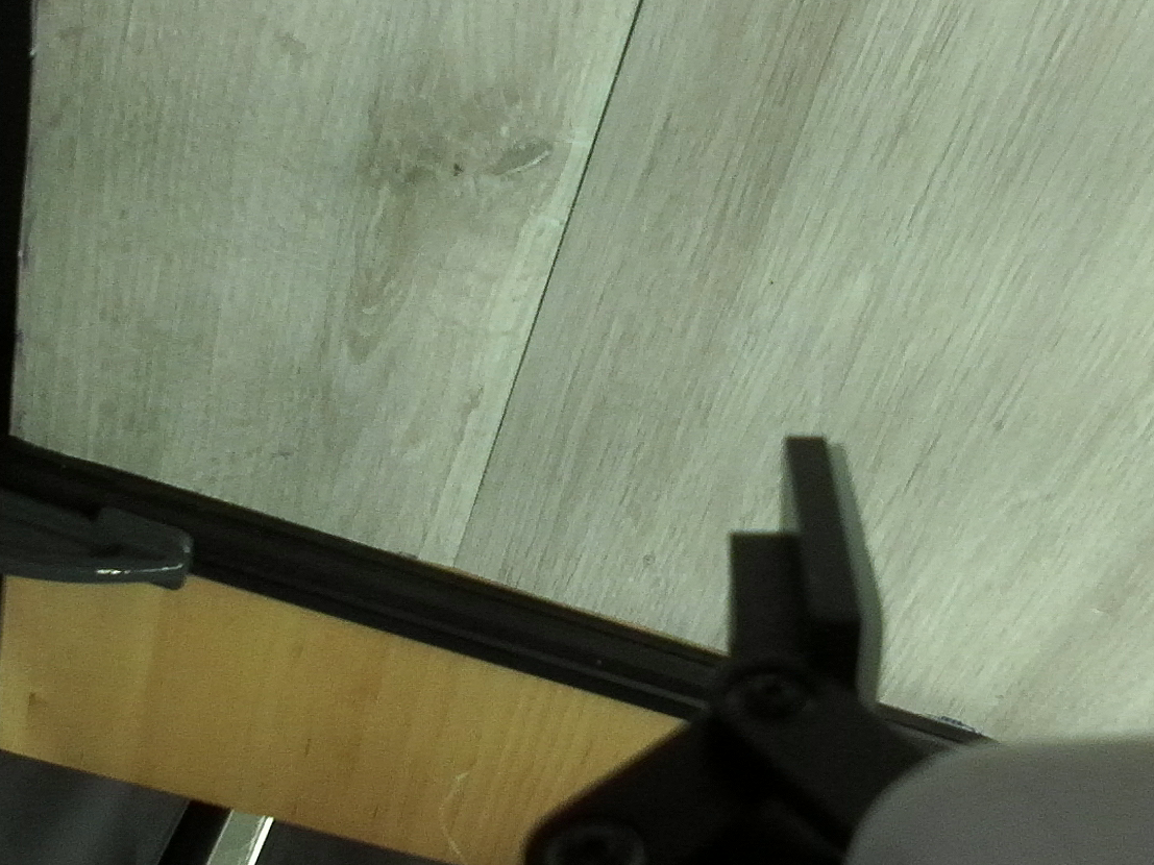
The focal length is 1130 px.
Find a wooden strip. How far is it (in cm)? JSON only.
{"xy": [319, 88], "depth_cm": 32.5}
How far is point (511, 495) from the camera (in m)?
0.397
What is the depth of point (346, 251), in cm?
35.0
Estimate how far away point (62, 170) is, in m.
0.337
